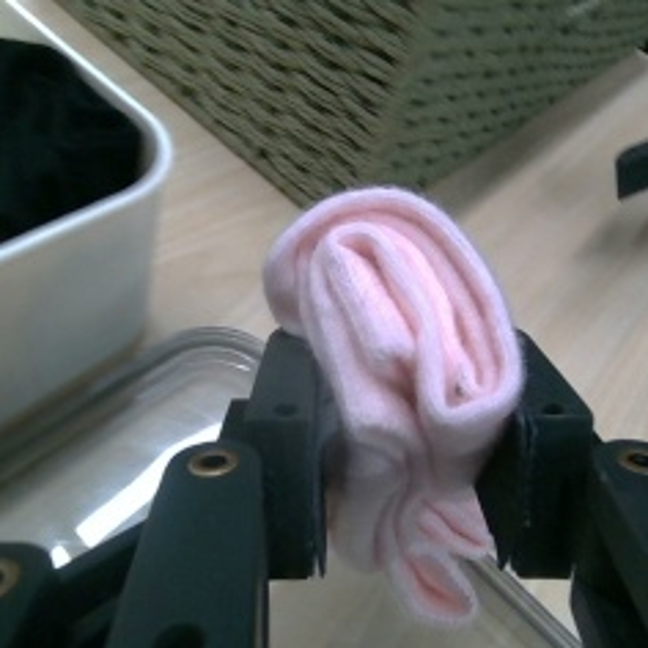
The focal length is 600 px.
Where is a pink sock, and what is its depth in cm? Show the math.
Position in the image: (380, 284)
Edges: (344, 424), (519, 376)
Apparent size = sqrt((519 - 344)^2 + (424 - 376)^2) = 181 px
Actual size: about 2.5 cm
Distance = focal length * actual size / apparent size = 600 * 2.5 / 181 = 8.3 cm
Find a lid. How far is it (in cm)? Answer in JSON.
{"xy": [53, 487], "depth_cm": 17.7}
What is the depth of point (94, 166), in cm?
15.9
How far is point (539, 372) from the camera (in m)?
0.09
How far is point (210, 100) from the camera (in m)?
0.28
